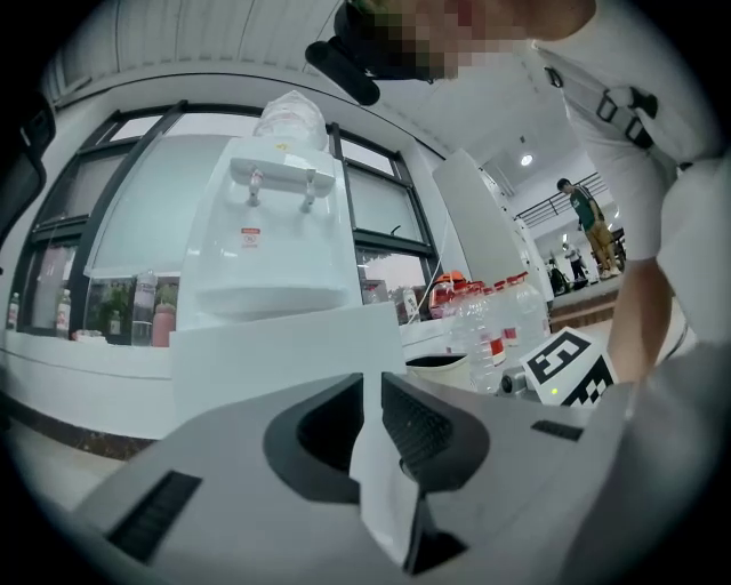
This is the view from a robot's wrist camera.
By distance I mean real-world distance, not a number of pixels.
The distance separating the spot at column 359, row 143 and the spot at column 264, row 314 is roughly 231.1 cm.
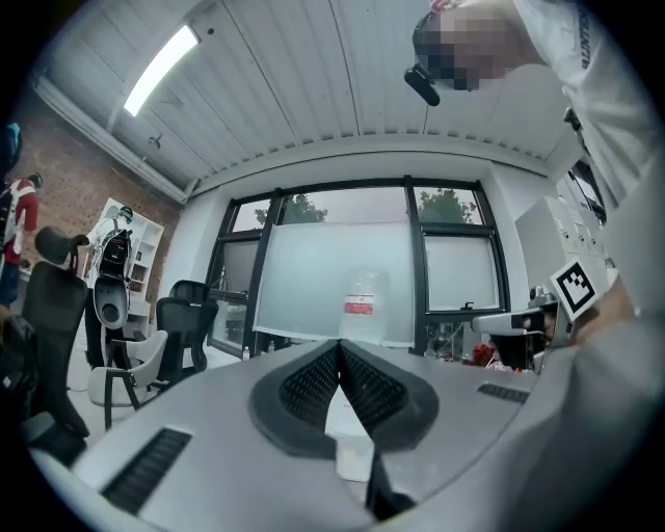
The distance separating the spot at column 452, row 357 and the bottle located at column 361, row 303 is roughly 123.9 cm.
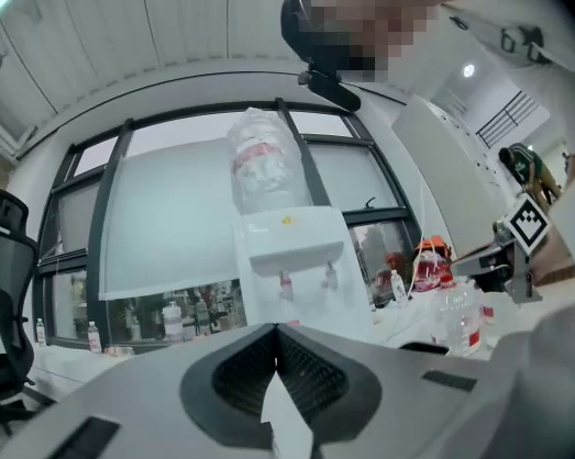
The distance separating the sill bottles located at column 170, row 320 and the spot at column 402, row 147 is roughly 212.8 cm.
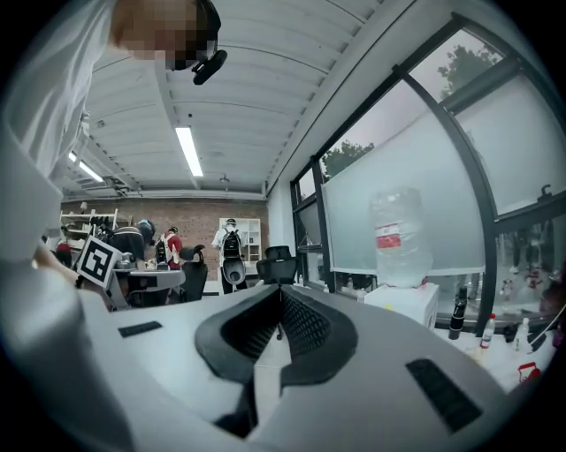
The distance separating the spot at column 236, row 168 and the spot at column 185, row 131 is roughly 150.8 cm.
